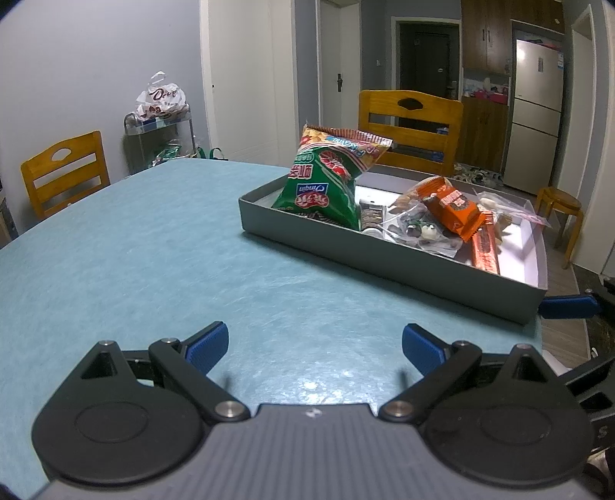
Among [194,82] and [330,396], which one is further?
[194,82]

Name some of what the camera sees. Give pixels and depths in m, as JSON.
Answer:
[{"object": "fridge", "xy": [537, 112], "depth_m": 2.393}, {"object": "round table", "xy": [133, 249], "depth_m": 0.327}]

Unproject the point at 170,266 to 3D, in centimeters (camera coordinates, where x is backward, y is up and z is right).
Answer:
(-29.1, -1.3, -15.7)

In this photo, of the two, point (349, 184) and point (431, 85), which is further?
point (431, 85)

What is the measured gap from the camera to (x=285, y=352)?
0.647 ft

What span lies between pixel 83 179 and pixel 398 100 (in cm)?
159.5

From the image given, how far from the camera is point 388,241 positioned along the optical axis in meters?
0.24

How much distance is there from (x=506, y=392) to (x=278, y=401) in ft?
0.46

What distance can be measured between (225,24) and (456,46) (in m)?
3.71

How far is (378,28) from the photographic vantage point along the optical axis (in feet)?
11.27

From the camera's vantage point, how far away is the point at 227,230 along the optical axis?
35.7 cm

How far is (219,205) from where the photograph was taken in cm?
43.0

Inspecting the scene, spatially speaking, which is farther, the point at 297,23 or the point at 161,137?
the point at 297,23

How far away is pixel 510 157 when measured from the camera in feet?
9.60

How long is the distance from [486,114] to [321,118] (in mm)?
2367

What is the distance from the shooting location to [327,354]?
0.20 meters

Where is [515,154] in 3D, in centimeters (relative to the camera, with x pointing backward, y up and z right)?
(-285.1, 130.9, 265.1)

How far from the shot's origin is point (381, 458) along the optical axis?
0.04m
